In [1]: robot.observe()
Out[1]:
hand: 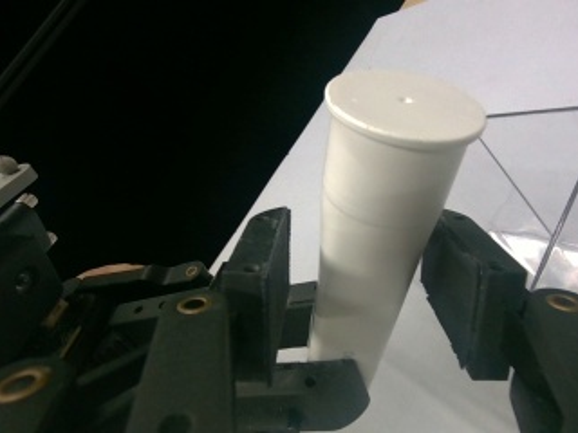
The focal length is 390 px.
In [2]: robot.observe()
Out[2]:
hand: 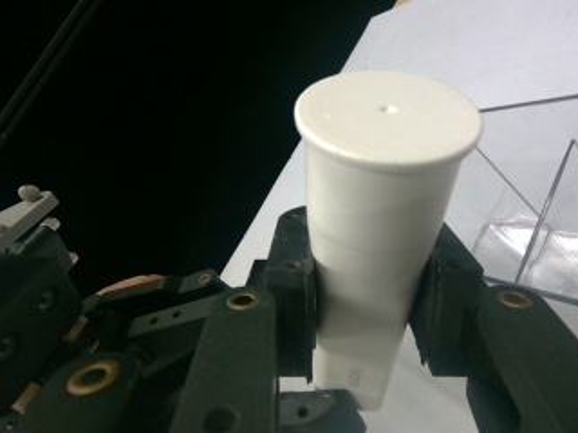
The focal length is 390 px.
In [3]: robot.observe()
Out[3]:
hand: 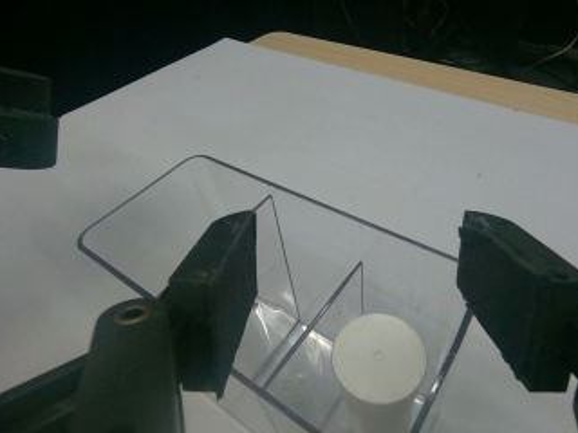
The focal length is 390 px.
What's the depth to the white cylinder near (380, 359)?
Roughly 11.8 cm

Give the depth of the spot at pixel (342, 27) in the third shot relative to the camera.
Roughly 145.5 cm

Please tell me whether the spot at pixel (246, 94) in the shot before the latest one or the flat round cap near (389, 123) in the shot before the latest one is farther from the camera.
The spot at pixel (246, 94) in the shot before the latest one

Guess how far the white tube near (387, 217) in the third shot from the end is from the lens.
Roughly 6.8 cm

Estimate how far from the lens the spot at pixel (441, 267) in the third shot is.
Roughly 11.7 cm

